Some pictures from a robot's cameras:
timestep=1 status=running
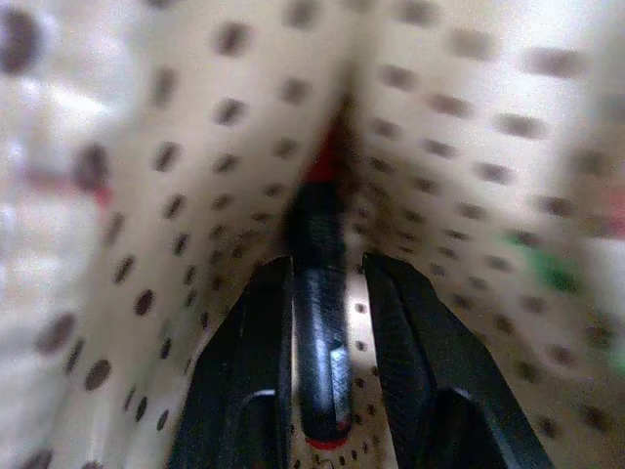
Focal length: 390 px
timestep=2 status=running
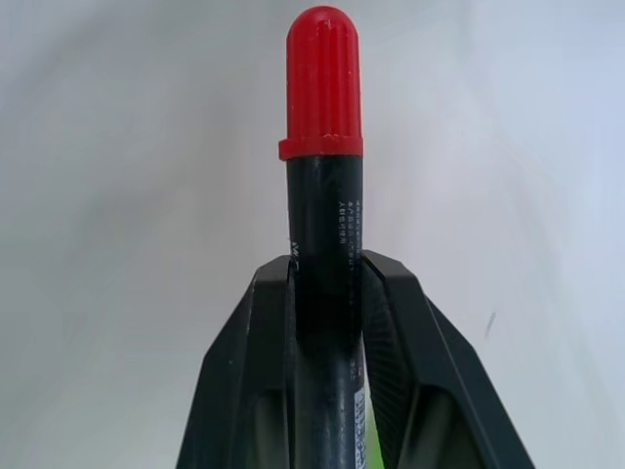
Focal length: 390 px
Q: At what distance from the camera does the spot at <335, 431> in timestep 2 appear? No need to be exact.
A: 9 centimetres
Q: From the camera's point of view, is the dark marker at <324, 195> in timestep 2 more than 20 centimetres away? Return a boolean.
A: False
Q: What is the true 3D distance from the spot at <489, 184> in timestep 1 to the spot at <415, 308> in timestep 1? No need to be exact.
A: 3 centimetres
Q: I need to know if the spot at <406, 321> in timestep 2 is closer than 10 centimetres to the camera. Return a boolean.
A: True
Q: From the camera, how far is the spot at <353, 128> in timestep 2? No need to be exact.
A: 9 centimetres
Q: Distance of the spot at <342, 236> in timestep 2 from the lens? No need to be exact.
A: 9 centimetres
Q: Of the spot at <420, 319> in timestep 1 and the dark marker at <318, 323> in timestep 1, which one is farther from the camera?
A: The dark marker at <318, 323> in timestep 1
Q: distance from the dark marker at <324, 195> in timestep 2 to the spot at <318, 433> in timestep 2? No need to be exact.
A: 5 centimetres
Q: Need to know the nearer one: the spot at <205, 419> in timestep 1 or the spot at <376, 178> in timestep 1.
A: The spot at <205, 419> in timestep 1
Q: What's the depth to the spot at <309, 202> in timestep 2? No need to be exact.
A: 8 centimetres
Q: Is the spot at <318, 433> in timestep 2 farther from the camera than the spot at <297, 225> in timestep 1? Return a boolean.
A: False
